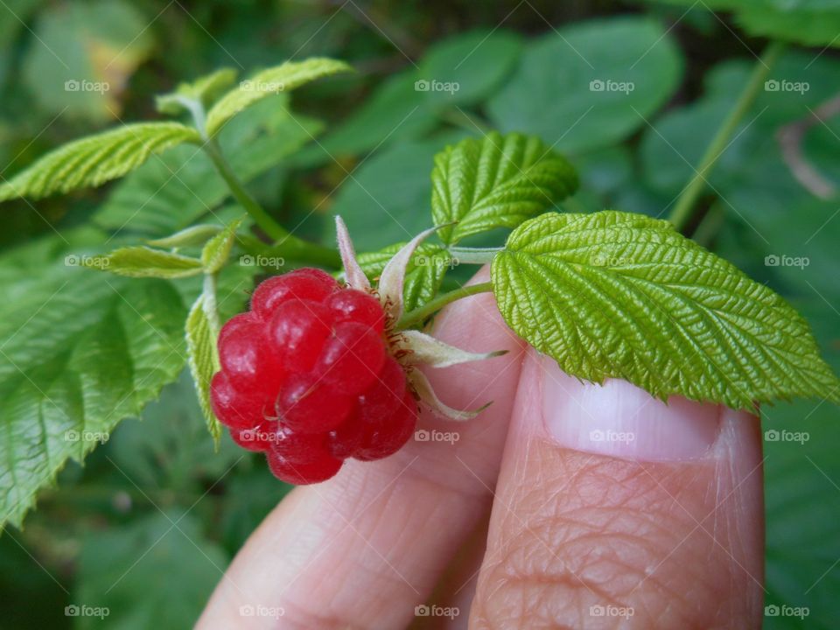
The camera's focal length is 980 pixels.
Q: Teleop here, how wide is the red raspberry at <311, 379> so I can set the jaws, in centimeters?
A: That'd be about 1.5 cm.
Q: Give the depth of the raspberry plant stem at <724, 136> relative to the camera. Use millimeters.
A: The depth is 109 mm.
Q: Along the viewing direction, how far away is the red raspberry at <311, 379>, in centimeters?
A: It's roughly 7.3 cm from the lens.
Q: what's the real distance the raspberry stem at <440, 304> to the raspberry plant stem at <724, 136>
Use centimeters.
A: My estimate is 4.8 cm.
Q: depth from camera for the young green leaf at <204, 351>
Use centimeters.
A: I'd estimate 8.3 cm.
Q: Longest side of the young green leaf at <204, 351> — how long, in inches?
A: I make the young green leaf at <204, 351> about 0.6 in.
